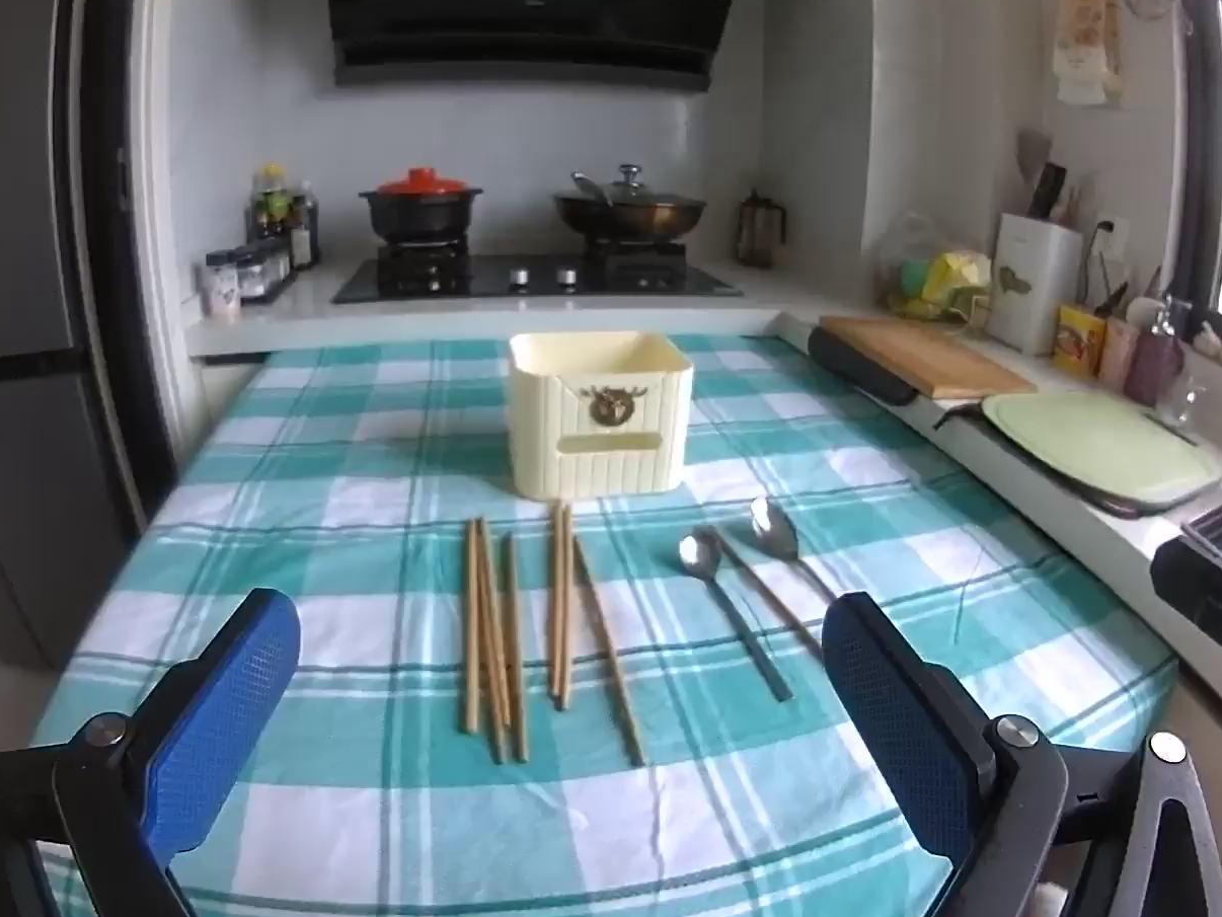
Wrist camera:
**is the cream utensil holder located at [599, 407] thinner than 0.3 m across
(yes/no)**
yes

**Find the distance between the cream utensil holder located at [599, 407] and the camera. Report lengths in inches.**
21.5 in

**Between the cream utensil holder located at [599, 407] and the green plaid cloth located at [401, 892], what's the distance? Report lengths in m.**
0.410 m

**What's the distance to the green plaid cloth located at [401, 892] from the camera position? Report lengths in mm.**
231 mm

